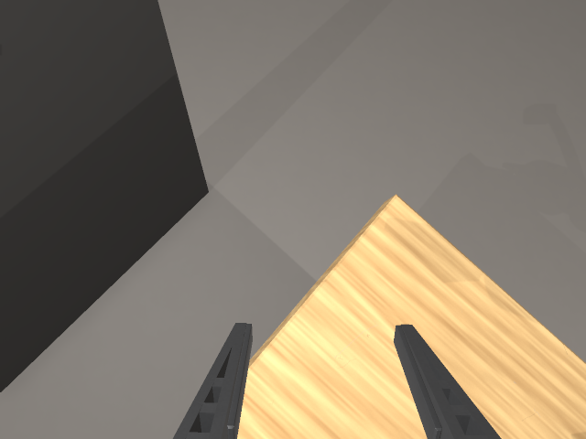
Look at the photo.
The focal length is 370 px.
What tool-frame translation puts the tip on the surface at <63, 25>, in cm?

Go 20.6 cm to the left, 11.7 cm up and 24.5 cm forward.

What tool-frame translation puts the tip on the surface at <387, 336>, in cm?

Go 6.2 cm to the right, 10.7 cm down and 12.5 cm forward.

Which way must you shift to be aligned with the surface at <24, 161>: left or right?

left

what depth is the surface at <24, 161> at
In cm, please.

I'd estimate 38.9 cm.

